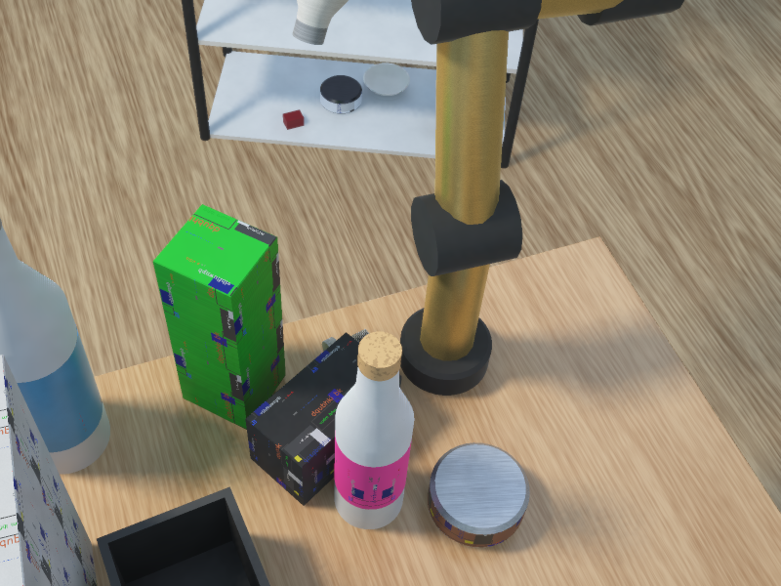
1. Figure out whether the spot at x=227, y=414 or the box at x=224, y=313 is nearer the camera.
The box at x=224, y=313.
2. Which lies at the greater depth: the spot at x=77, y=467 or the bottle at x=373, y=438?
The spot at x=77, y=467.
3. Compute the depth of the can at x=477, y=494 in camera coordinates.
About 83.8 cm.
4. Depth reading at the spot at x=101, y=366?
About 164.8 cm.
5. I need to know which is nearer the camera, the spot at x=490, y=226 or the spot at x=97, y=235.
The spot at x=490, y=226.
